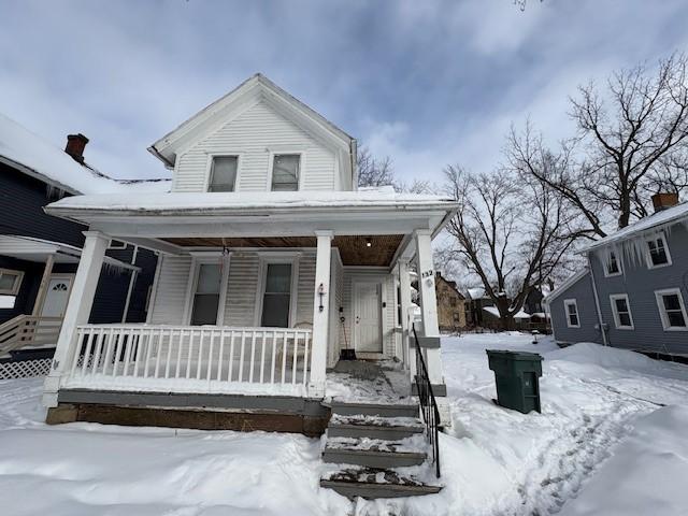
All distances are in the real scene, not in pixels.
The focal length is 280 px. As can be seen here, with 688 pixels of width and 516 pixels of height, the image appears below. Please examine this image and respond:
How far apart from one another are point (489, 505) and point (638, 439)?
7.18 feet

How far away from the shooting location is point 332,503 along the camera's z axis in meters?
2.75

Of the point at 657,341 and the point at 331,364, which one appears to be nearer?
the point at 331,364

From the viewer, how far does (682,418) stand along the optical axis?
3.33 m

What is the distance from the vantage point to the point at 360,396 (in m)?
4.38

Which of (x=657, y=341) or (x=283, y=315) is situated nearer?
(x=283, y=315)

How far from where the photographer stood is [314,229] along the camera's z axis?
15.4 ft

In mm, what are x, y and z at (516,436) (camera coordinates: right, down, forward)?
(2321, 2408, 3748)

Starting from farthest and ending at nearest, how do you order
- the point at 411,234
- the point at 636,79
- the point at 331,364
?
the point at 636,79
the point at 331,364
the point at 411,234

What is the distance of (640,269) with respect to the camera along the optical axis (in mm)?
11195

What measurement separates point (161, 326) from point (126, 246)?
9178 mm

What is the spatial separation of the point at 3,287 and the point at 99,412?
7.50 metres

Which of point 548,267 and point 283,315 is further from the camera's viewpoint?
point 548,267

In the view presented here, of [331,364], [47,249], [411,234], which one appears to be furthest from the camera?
[47,249]

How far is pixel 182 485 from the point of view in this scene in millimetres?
2641

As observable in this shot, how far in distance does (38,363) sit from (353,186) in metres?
10.7

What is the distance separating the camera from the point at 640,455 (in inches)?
114

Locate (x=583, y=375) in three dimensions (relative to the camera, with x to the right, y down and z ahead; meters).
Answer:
(6.63, 3.26, 7.72)

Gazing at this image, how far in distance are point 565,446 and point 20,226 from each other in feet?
47.7

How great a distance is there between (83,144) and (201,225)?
42.7 feet

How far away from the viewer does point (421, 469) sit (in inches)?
122

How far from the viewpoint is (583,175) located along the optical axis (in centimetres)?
1817

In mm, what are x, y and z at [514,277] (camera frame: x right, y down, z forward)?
(20790, 2427, 34000)
